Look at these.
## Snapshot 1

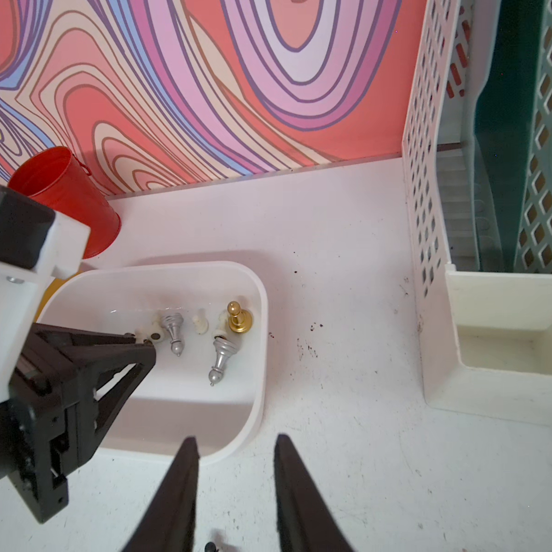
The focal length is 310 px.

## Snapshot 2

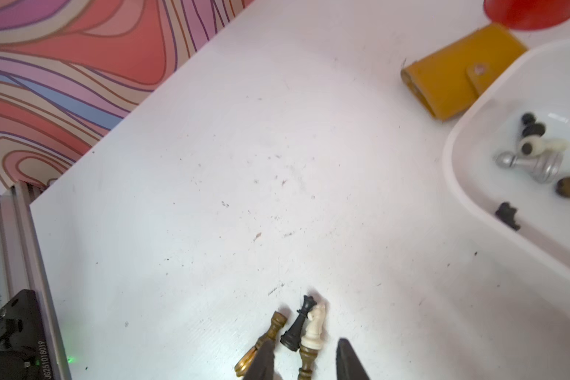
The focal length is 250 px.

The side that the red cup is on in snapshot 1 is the left.
